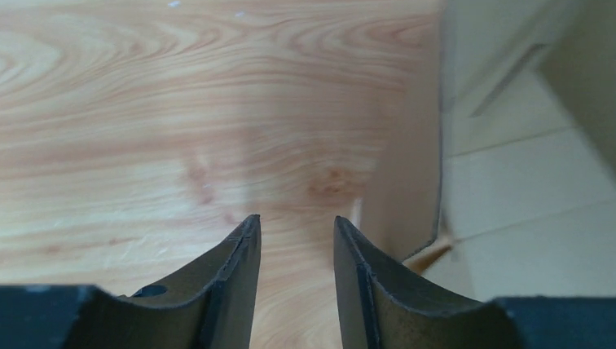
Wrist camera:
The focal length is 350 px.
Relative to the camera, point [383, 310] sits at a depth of 6 centimetres.
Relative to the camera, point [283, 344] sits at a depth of 24 centimetres.
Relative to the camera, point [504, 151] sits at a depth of 26 centimetres.
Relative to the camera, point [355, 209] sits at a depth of 25 centimetres.
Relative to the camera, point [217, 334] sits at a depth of 7 centimetres.
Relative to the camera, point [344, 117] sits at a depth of 25 centimetres.
